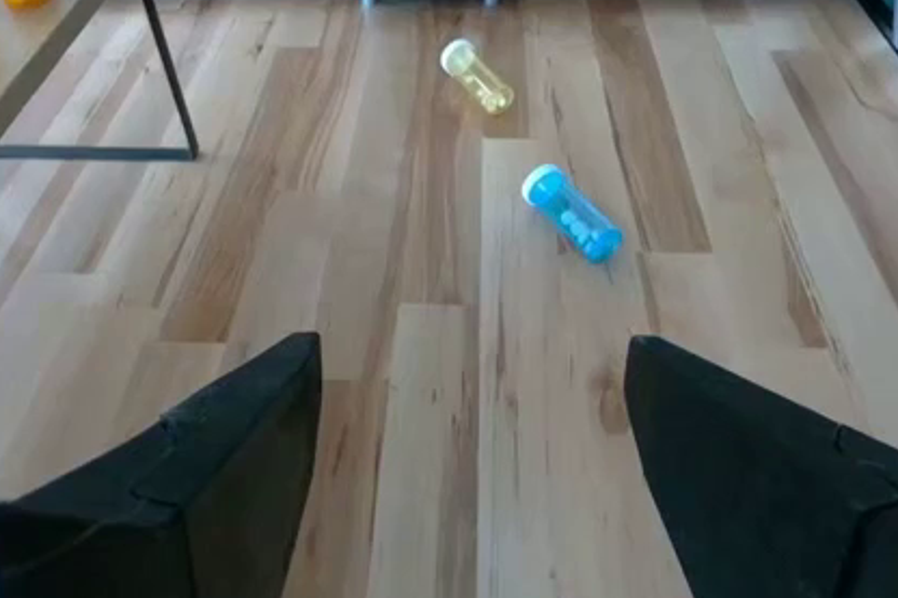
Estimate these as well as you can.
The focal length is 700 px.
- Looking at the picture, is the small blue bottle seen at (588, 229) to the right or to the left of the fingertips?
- Right
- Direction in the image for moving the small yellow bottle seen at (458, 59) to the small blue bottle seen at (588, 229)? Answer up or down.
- Down
